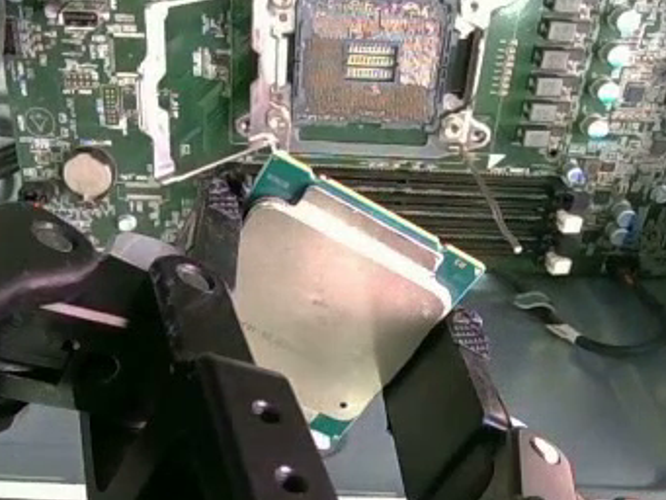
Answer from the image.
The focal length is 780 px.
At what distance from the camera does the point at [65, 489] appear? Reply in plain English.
In camera coordinates, the point at [65, 489] has a depth of 213 millimeters.
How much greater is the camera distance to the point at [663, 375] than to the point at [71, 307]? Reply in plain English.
The distance from the camera to the point at [663, 375] exceeds that to the point at [71, 307] by 198 millimeters.
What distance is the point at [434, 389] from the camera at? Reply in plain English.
The camera is separated from the point at [434, 389] by 143 millimeters.
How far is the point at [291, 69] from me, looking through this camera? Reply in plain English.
The distance between the camera and the point at [291, 69] comes out to 307 millimeters.
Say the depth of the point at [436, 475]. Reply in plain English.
The camera sees the point at [436, 475] at a depth of 131 millimeters.
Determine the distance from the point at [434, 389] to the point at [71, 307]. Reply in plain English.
The vector from the point at [434, 389] to the point at [71, 307] has a length of 70 millimeters.
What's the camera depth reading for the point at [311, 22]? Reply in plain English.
The range from the camera to the point at [311, 22] is 298 millimeters.
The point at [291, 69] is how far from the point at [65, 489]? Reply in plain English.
The distance separating the point at [65, 489] and the point at [291, 69] is roughly 178 millimeters.
